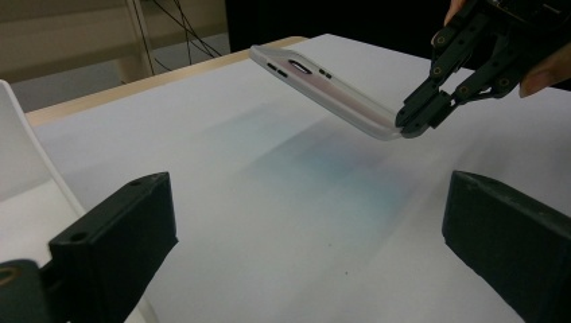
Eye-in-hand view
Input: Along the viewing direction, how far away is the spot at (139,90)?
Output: 481mm
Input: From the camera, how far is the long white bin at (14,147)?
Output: 248mm
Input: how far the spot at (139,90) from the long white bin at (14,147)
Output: 257mm
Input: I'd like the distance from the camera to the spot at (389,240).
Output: 227mm
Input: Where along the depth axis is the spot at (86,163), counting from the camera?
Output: 294mm
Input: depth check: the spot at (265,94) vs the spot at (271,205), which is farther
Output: the spot at (265,94)
